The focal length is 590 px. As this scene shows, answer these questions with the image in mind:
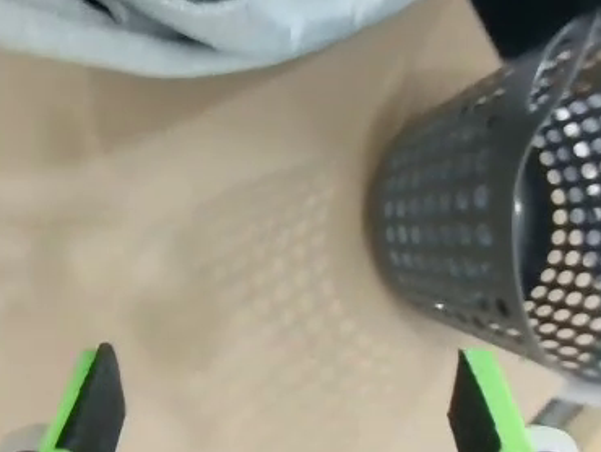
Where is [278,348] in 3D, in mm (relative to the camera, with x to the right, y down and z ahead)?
(-17, 99, 466)

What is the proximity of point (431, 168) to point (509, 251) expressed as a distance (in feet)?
0.34

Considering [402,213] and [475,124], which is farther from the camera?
[402,213]

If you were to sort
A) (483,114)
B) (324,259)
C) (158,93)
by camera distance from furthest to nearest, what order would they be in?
(324,259) > (158,93) > (483,114)

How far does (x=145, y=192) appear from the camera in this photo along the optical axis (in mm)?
423

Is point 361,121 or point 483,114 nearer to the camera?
point 483,114

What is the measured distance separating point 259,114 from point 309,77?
0.06 meters

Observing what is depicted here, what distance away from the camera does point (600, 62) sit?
1.305 ft

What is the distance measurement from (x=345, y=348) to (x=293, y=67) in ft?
0.79

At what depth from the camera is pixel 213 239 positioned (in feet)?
1.46

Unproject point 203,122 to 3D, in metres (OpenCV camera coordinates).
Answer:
(-0.074, -0.079, 0.442)

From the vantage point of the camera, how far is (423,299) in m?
0.45

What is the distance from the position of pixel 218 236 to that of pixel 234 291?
0.147 ft

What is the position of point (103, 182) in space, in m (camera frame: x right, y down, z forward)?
(-0.144, -0.031, 0.411)

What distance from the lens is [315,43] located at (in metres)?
0.47

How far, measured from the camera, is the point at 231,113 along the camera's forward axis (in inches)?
17.79

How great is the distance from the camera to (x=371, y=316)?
0.50 m

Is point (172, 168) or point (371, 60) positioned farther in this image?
point (371, 60)

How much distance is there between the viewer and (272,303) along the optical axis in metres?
0.46

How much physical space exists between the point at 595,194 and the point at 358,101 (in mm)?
236

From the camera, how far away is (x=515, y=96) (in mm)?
319

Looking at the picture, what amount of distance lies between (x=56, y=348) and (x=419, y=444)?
337 millimetres

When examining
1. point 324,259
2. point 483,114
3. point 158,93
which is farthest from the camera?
point 324,259
